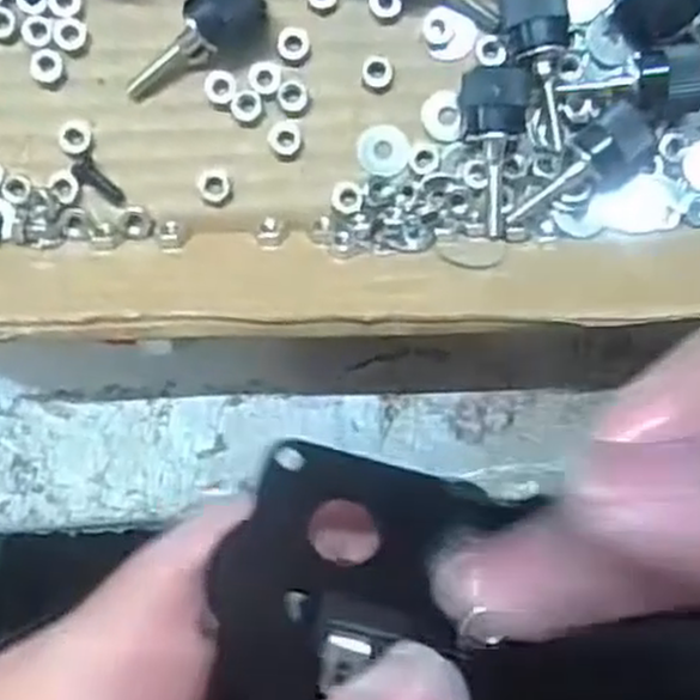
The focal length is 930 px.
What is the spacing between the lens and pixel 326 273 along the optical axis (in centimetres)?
19.8

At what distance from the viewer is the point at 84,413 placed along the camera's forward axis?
0.216m

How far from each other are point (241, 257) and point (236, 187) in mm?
17

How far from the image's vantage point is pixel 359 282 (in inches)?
7.67

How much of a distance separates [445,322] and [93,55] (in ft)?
0.326

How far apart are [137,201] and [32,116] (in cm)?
2.9

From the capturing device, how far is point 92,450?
0.216 meters

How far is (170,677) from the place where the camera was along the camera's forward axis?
0.460 feet

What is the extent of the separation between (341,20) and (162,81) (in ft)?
0.140

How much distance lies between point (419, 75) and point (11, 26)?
0.298 ft

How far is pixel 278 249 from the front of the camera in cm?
20.6

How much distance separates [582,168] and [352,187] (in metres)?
0.051

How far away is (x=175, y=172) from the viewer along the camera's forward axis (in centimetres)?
20.8

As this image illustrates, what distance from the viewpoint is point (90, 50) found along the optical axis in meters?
0.206

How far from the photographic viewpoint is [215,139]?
8.16 inches

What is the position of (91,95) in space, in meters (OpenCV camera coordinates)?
(-0.058, -0.057, 0.207)

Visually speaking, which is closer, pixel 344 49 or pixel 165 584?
pixel 165 584

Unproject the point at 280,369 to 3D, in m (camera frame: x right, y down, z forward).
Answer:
(-0.016, 0.004, 0.215)

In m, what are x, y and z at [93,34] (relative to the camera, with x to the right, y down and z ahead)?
(-0.057, -0.071, 0.206)

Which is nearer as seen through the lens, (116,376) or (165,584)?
(165,584)
